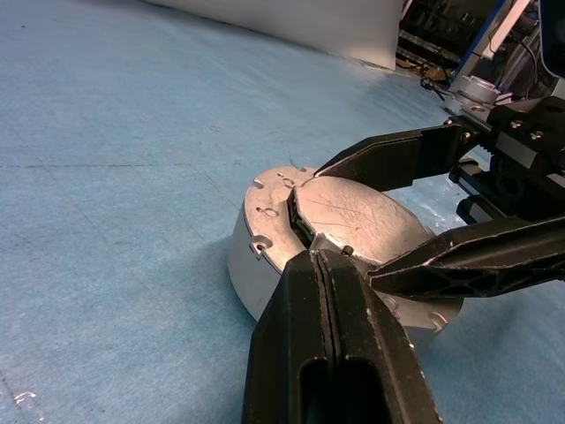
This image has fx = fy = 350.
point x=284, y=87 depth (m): 0.418
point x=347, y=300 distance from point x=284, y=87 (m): 0.387
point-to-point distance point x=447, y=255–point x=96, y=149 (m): 0.170
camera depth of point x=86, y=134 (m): 0.186
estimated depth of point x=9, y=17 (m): 0.272
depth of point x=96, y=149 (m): 0.178
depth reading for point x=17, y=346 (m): 0.094
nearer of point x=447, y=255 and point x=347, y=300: point x=347, y=300
